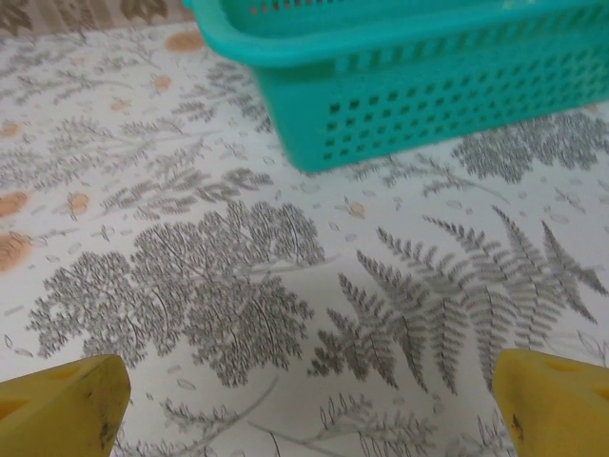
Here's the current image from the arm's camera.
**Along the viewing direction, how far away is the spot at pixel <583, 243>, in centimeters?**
20.5 centimeters

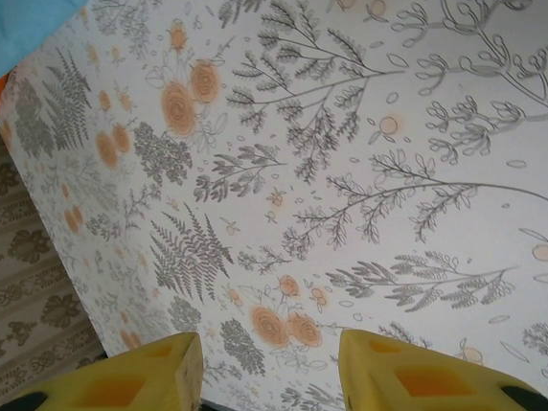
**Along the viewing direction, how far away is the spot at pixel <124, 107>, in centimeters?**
34.2 centimeters

